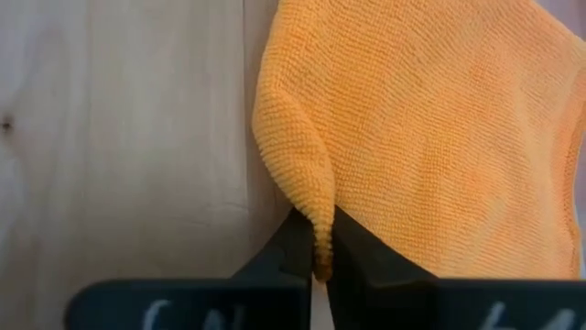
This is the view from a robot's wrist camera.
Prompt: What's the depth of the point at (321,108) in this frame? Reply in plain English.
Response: 0.114 m from the camera.

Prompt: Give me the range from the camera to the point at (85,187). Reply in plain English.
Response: Roughly 0.079 m.

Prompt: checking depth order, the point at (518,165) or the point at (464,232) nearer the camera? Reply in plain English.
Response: Looks like the point at (464,232).

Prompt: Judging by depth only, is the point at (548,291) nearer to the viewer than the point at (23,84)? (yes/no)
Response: Yes

